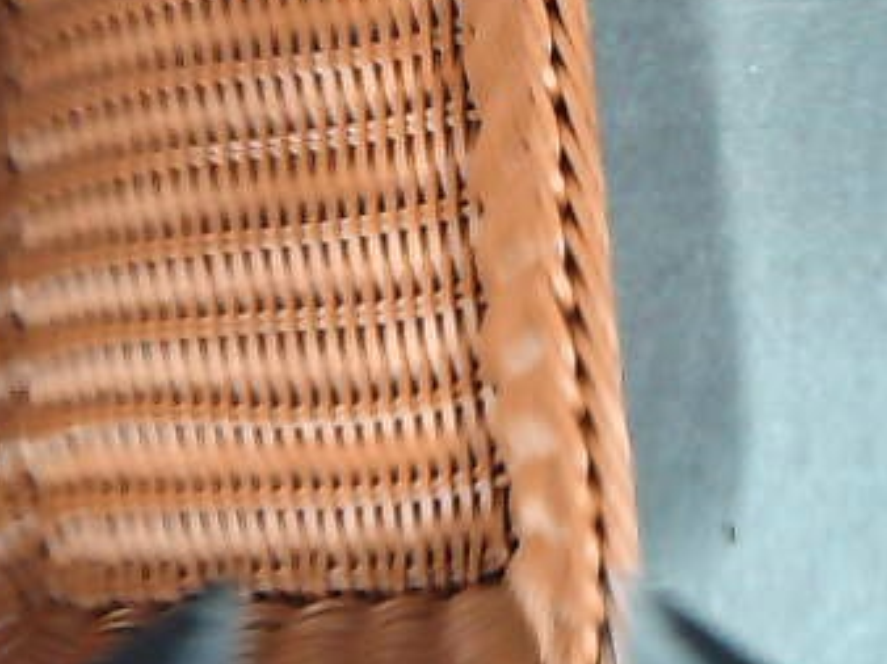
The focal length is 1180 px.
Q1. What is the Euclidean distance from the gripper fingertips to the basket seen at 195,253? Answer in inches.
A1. 8 in.

